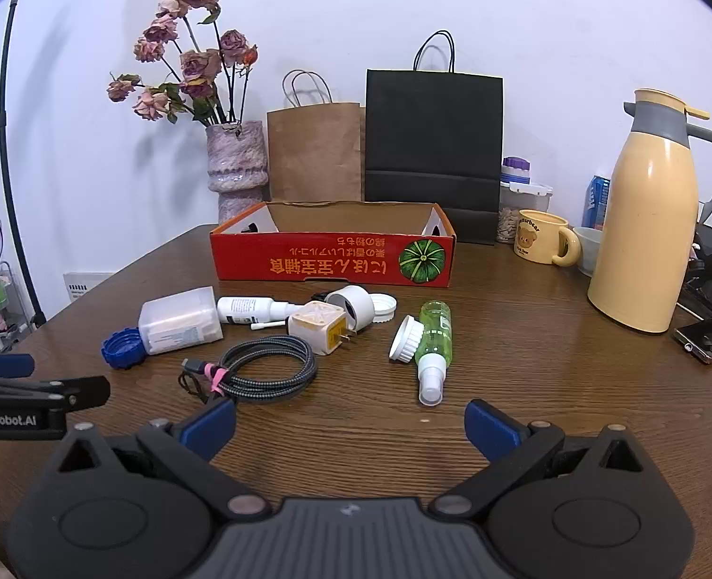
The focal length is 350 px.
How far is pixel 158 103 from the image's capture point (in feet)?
1.77

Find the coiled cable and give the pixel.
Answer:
[268,367]

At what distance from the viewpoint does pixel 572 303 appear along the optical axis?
1.367 feet

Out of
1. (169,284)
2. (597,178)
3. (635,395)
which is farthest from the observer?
(597,178)

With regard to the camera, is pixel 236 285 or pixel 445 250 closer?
pixel 445 250

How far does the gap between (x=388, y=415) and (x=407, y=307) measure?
6.88 inches

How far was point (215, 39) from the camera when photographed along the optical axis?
2.115 feet

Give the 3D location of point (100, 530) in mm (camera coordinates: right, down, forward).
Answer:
(-42, 38, 36)

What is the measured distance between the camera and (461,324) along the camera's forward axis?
0.37 meters

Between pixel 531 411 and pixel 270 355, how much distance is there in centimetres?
23.6

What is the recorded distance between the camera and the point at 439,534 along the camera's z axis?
45 millimetres

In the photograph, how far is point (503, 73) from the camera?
597 mm

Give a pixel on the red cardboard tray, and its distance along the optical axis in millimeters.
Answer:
[332, 263], 453 millimeters

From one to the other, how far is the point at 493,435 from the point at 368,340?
0.24m

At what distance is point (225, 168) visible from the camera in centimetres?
65.4

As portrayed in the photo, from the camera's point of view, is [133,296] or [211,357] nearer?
[211,357]

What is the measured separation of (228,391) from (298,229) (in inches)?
18.47

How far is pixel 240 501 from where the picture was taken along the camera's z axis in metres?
0.05

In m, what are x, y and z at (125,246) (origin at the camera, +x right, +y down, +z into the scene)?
(-0.723, -0.150, 0.935)
